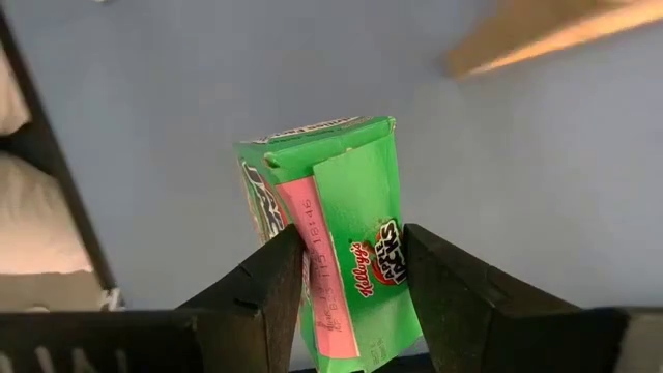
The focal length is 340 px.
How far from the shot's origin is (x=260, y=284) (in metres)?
0.067

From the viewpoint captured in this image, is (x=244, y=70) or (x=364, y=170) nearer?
(x=364, y=170)

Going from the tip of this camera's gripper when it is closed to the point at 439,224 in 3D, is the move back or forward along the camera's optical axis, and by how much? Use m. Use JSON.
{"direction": "forward", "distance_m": 0.135}

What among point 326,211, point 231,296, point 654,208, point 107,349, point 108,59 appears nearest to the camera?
point 107,349

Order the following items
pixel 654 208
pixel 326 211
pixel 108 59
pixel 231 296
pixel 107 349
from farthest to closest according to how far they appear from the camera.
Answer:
pixel 108 59
pixel 654 208
pixel 326 211
pixel 231 296
pixel 107 349

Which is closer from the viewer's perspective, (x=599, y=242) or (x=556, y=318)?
(x=556, y=318)

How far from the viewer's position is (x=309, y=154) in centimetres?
8.8

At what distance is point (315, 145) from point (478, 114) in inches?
6.88

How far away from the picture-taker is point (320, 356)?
108mm

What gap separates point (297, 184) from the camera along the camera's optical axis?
0.089m

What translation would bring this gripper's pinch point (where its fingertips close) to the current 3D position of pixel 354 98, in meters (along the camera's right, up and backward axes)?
(0.008, 0.078, -0.127)

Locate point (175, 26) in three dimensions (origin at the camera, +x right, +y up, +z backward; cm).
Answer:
(-11.3, 11.6, -24.5)

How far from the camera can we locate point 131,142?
270 millimetres

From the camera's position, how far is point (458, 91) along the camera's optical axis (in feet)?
0.735

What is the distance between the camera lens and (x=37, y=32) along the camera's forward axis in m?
0.263

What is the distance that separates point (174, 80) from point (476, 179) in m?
0.233

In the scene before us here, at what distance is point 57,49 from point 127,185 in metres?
0.119

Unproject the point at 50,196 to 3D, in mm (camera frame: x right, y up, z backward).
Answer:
(-246, -10, -294)

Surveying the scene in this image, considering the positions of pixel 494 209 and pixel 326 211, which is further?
pixel 494 209

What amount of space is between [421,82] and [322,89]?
0.068 metres

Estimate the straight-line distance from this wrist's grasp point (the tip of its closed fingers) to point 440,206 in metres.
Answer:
0.149

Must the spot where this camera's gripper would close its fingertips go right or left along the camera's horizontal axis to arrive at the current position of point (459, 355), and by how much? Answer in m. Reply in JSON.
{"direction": "right", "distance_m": 0.018}

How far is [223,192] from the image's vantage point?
26.6cm

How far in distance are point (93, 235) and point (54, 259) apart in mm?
55

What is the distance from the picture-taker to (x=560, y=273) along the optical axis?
0.236m

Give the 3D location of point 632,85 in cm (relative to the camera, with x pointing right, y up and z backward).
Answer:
(18.8, 6.1, -20.7)

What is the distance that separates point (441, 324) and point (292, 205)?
1.88 inches
